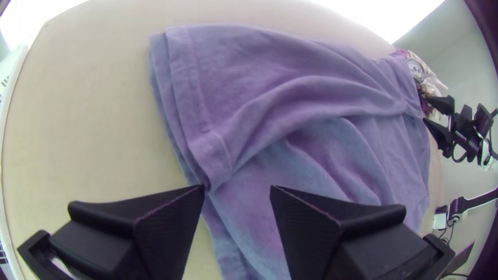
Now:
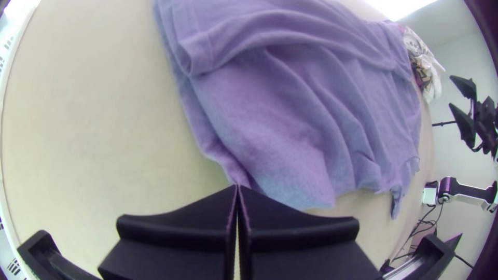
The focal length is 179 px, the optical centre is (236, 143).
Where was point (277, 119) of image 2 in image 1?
hidden
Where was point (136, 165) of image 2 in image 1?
hidden
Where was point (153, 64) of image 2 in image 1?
[162, 164]
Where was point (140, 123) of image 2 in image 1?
hidden
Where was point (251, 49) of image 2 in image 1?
[271, 144]
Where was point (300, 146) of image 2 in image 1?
hidden
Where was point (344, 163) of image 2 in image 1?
hidden
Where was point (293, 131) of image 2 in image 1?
hidden
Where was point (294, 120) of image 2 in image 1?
hidden
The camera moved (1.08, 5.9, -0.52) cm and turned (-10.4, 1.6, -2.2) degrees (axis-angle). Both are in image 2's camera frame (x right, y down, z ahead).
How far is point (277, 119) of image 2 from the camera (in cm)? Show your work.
Same point in image 1: hidden, so can't triangulate
Depth ≈ 14.3 cm
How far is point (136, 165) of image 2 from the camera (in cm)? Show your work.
Same point in image 1: hidden, so can't triangulate
Depth ≈ 12.3 cm
